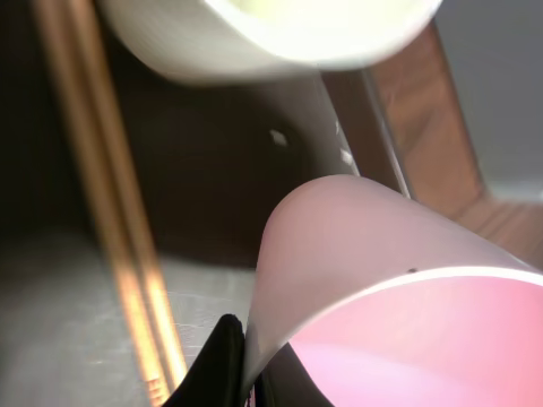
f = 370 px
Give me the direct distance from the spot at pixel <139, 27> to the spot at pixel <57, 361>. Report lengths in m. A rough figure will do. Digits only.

0.12

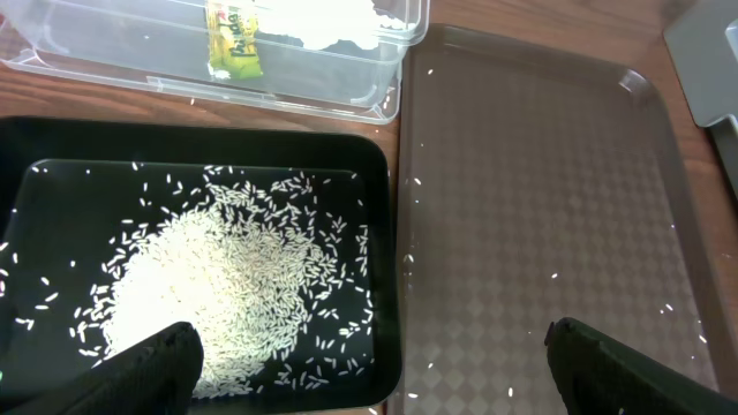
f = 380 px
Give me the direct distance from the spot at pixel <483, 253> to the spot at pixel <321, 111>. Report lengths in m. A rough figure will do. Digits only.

0.19

